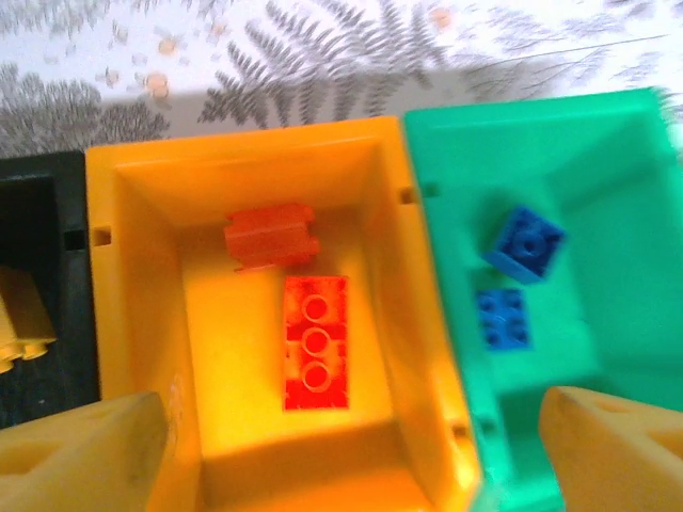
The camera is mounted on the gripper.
Answer this for the image: the surface at (209,185) closer to the camera than the surface at (629,337)?
Yes.
From the camera, how far is the surface at (46,254)?
213 mm.
Along the viewing direction, how far away is the surface at (14,314)?
184 mm.
Give an estimate of the distance between the surface at (629,337) and the surface at (384,365).
126 mm.
closer one? the surface at (384,365) / the surface at (190,191)
The surface at (190,191).
Estimate how far the surface at (46,254) lies from the surface at (14,314) in the physical scene.
40 mm.
